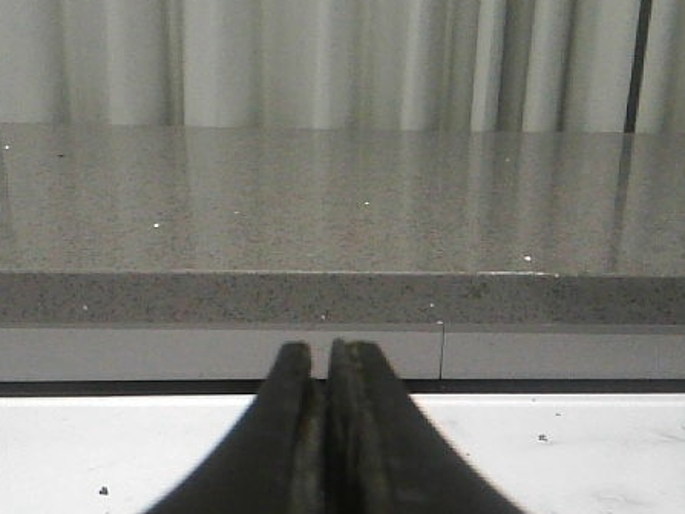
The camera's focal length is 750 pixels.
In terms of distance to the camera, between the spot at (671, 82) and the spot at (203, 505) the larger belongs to the spot at (671, 82).
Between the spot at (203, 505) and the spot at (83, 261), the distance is 19.8 inches.
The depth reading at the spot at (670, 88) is 42.7 inches.
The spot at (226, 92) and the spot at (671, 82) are 25.2 inches apart.
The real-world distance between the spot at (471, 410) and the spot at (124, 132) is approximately 27.4 inches.
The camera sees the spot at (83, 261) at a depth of 21.3 inches.
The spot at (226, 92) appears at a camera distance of 42.0 inches.
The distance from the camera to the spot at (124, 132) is 41.0 inches.
